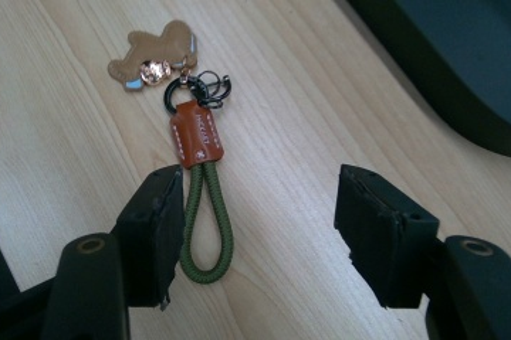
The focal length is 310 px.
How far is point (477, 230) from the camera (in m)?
0.184
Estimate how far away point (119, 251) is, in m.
0.066
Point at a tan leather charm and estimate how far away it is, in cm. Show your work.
Pixel: (199, 149)
Endpoints: (185, 102), (203, 162)
Size in pixels = √((203 − 185)² + (162 − 102)²) = 63 px
Actual size ≈ 3.8 cm
Distance = focal length × actual size / size in pixels = 310 × 3.8 / 63 = 18.7 cm
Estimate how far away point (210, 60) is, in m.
0.199
